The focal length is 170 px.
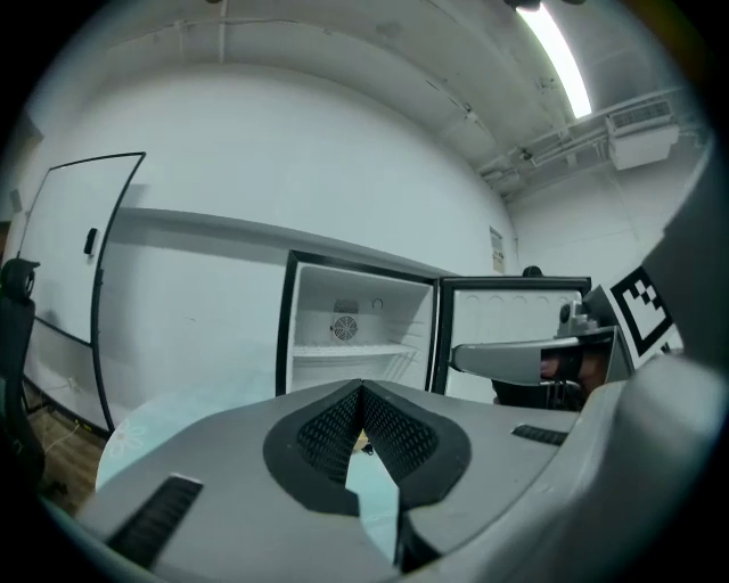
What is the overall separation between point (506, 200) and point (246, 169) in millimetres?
3260

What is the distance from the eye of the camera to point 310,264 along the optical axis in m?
0.343

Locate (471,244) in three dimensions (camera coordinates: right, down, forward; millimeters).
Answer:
(983, -433, 1428)

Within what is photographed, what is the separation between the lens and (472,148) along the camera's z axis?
1.466 m

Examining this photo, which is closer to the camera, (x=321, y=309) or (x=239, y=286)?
(x=321, y=309)

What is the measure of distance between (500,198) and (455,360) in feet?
10.163

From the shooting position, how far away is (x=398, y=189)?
3.539 feet

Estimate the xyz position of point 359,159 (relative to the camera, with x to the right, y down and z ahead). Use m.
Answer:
(-0.039, -0.852, 0.961)

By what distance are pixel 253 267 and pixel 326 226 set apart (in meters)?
0.428

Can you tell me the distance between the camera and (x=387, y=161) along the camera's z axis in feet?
3.491

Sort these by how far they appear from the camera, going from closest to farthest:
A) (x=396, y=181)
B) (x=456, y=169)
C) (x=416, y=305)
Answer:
(x=416, y=305) < (x=396, y=181) < (x=456, y=169)

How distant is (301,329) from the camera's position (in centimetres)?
50.7

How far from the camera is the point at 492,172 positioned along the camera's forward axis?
168.3cm

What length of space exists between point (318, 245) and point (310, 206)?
21.3 centimetres

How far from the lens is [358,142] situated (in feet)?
3.175

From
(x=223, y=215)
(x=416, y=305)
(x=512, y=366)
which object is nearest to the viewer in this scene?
(x=512, y=366)

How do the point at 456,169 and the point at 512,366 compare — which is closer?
the point at 512,366

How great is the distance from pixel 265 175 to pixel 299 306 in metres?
0.738

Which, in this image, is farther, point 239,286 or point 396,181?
point 396,181

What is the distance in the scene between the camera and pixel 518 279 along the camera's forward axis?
342mm

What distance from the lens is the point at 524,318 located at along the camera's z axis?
12.67 inches

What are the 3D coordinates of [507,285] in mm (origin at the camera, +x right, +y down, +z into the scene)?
(352, -13, 356)

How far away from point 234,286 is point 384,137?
147.2 centimetres
